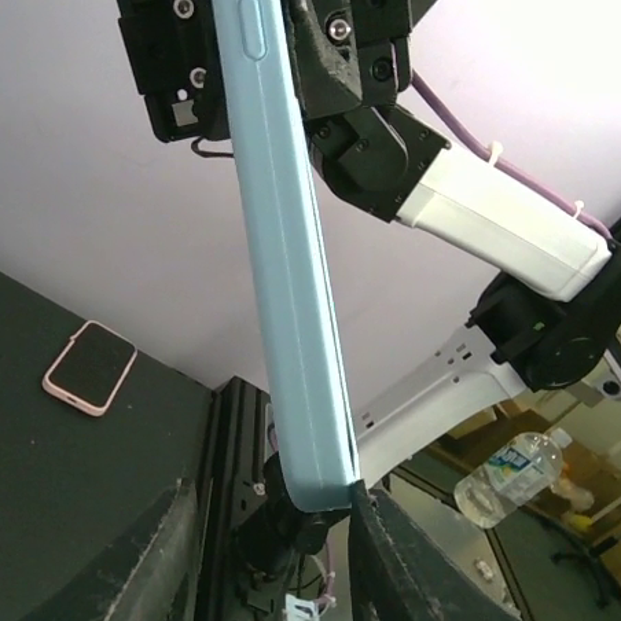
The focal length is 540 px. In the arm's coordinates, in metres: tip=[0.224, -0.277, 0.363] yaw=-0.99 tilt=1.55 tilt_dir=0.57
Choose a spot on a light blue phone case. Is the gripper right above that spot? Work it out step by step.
Light blue phone case: at (289, 265)
Going straight down, the gripper lands at: (274, 514)
Gap right in the picture: about -0.020 m, ignoring height (the point only appears right of the landing spot because of the viewpoint)
Gap up in the picture: about 0.015 m
Picture right, in the arm's axes = (cos(yaw), sin(yaw)) = (cos(-0.99), sin(-0.99)) = (0.549, -0.836)
Picture up, in the arm's axes = (-sin(yaw), cos(yaw)) = (0.836, 0.549)
Move = gap right * picture right + gap up * picture up = -0.020 * (0.549, -0.836) + 0.015 * (0.836, 0.549) = (0.002, 0.025) m
Goal = tip + move = (0.224, -0.277) + (0.002, 0.025) = (0.226, -0.252) m
Distance to move = sqrt(0.002^2 + 0.025^2) = 0.025 m
Lined up (within 0.02 m)? 0.025 >= 0.02, so no
